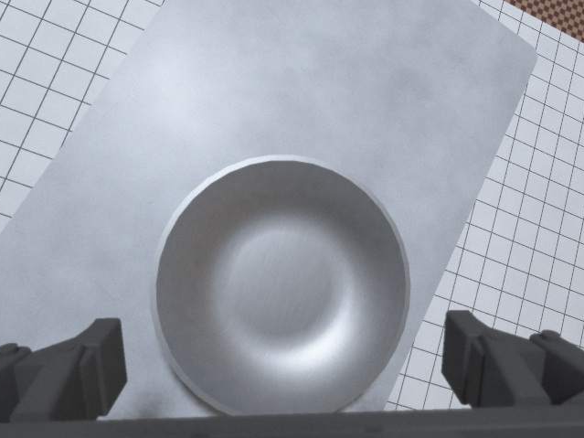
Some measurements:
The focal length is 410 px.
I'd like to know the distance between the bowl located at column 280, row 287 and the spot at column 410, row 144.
Measured in 3D, the distance from the bowl located at column 280, row 287 to the spot at column 410, row 144 is 4.9 inches.
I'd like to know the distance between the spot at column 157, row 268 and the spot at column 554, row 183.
Measured in 3D, the distance from the spot at column 157, row 268 to the spot at column 554, row 183 is 10.7 inches.
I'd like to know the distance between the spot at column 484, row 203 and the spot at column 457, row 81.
Measured in 3D, the distance from the spot at column 484, row 203 to the spot at column 457, row 81 is 3.3 inches.
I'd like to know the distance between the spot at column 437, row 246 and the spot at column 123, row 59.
Measured in 3D, the distance from the spot at column 437, row 246 to the spot at column 123, row 59 is 8.6 inches.
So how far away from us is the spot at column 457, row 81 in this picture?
From the lens, the spot at column 457, row 81 is about 10.9 inches away.
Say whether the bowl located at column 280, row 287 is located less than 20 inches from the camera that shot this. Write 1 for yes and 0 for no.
1
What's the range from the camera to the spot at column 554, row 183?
From the lens, the spot at column 554, row 183 is about 11.3 inches away.
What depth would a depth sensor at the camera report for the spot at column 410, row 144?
Relative to the camera, the spot at column 410, row 144 sits at a depth of 10.4 inches.
